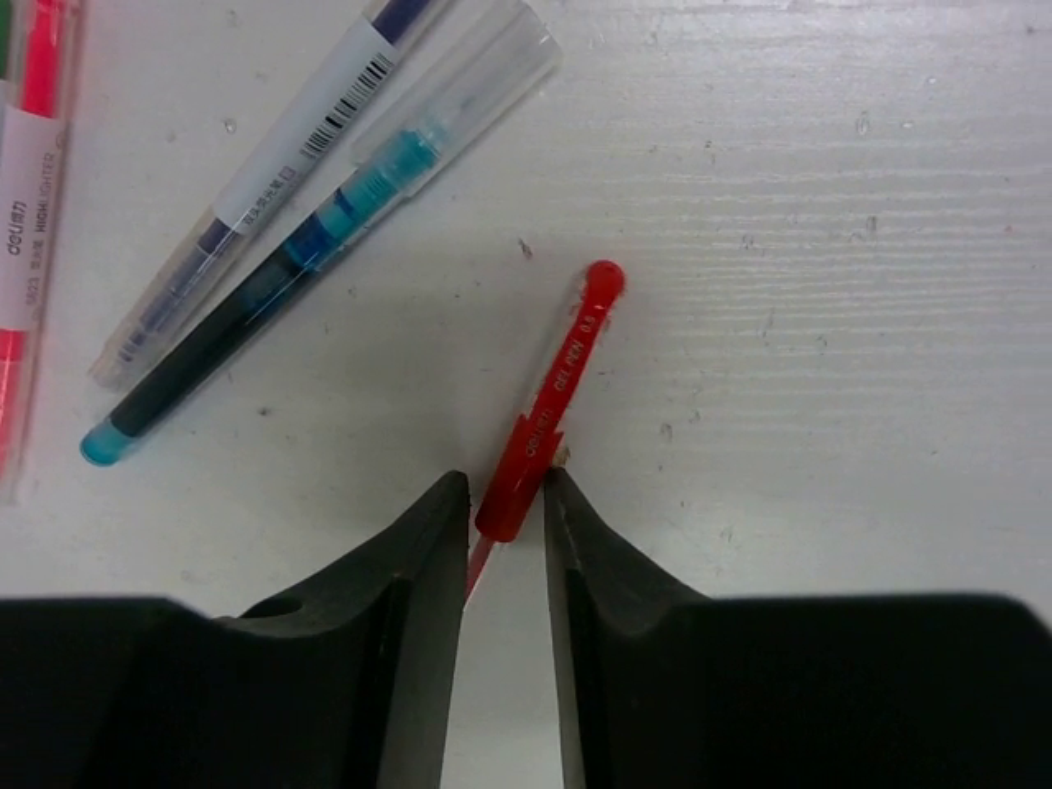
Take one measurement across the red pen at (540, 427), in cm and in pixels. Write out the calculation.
Actual span ≈ 1.0 cm
Edge pixels: (518, 418), (561, 436)
Span in the image = √((561 − 518)² + (436 − 418)²) = 47 px
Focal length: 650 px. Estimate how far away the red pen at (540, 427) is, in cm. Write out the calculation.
Distance from the camera = focal length × actual span / span in the image = 650 × 1.0 / 47 = 13.8 cm
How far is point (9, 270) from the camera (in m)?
0.140
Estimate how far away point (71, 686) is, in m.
0.031
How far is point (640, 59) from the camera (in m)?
0.120
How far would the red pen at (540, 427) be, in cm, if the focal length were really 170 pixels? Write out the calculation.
Distance from the camera = focal length × actual span / span in the image = 170 × 1.0 / 47 = 3.6 cm
